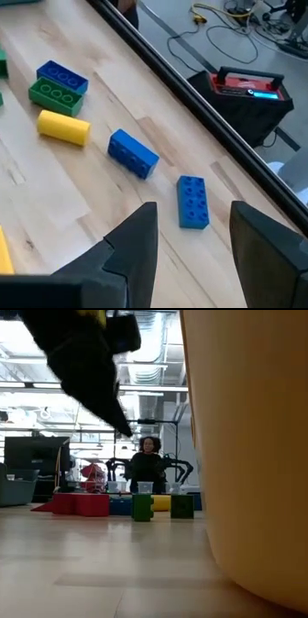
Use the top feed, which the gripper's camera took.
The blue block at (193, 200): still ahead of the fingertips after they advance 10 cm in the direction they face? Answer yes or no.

Yes

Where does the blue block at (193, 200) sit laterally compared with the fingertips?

Right: 2.5 cm

